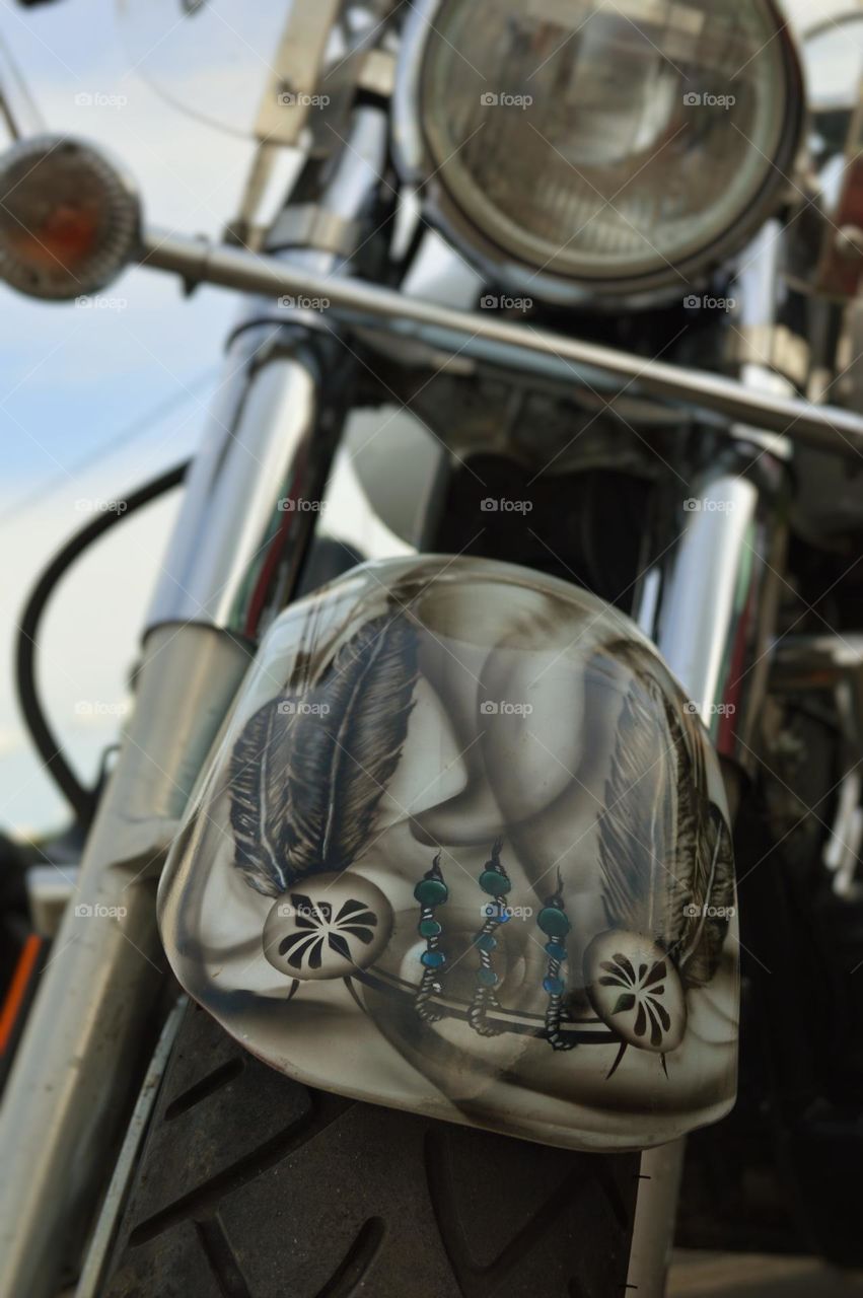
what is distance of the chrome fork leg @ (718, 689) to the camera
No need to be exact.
40 inches
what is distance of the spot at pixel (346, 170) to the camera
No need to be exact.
46 inches
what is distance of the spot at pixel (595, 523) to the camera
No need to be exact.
46 inches
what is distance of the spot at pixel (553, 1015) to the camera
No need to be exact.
31 inches
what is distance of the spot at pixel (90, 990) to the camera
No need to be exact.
37 inches
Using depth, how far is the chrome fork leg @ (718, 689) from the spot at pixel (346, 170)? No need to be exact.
14 inches
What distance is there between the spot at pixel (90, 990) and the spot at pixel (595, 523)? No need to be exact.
16 inches
